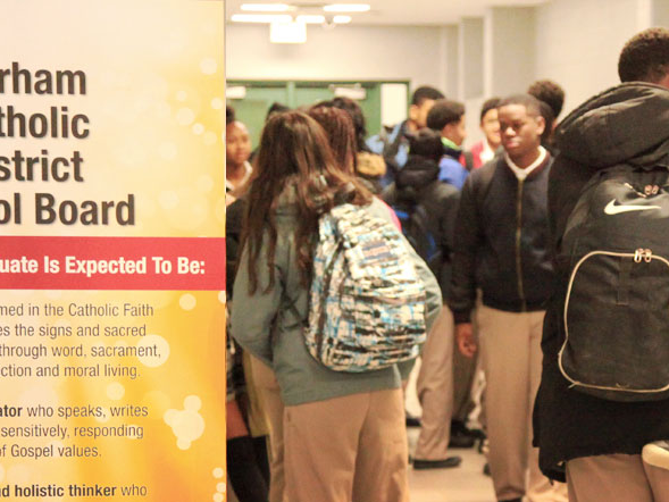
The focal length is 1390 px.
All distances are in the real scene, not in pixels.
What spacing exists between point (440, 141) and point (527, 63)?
752 centimetres

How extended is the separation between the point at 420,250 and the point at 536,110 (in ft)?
4.18

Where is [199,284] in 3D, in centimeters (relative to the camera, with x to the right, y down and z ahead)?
(-24, 6, 251)

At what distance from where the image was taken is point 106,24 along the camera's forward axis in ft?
8.13

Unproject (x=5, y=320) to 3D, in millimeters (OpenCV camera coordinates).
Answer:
(-580, 124, 2523)

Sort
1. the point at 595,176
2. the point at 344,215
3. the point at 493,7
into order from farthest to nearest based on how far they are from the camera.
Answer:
the point at 493,7 > the point at 344,215 > the point at 595,176

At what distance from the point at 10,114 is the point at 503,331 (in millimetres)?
3053

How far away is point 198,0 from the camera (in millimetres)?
2459

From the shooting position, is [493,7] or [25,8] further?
[493,7]

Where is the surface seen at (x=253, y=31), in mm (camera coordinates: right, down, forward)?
(-920, -2529, 16116)

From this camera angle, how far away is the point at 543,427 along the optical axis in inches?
121

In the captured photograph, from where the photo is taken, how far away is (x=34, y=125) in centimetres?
250

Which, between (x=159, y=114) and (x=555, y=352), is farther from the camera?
(x=555, y=352)

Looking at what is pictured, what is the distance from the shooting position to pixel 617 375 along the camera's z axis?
2712mm

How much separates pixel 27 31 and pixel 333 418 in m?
1.58

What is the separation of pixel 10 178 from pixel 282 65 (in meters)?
13.8

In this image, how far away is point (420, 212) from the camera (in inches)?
248

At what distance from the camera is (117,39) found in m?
2.48

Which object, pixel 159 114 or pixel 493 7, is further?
pixel 493 7

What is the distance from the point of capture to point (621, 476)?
292 cm

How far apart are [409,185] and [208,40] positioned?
3872mm

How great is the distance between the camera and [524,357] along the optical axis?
523cm

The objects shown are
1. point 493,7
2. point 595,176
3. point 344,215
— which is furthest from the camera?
point 493,7
